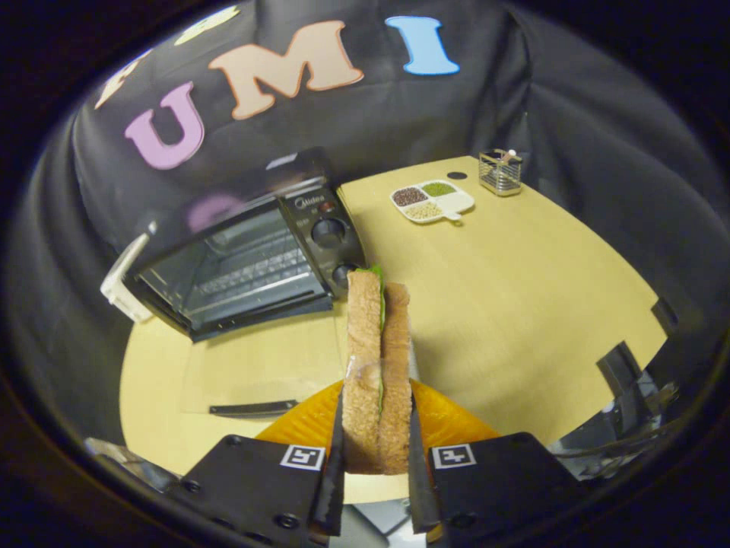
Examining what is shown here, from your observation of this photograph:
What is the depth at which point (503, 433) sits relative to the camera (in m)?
0.170

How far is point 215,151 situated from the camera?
0.528 metres

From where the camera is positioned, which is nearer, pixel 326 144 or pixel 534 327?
pixel 534 327

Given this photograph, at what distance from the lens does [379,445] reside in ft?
0.257

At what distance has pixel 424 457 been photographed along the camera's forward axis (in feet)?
0.193

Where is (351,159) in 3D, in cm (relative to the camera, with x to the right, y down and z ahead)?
(-4.2, -36.5, 62.6)

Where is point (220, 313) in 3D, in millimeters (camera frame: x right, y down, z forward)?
(-239, 72, 355)

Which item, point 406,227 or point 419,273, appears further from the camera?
point 406,227

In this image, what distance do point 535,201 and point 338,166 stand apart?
1.703ft

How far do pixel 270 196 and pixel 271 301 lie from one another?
7.19 inches

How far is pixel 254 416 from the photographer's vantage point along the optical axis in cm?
24.1

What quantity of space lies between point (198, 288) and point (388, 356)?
419mm

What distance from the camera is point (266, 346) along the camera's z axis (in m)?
0.330

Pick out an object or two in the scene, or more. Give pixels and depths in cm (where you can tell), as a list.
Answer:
- sandwich (379, 365)
- open oven (245, 259): 43.4 cm

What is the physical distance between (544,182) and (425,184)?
1.847 feet

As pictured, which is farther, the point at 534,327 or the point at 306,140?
the point at 306,140

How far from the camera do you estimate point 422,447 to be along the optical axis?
65 millimetres

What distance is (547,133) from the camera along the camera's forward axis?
0.537m
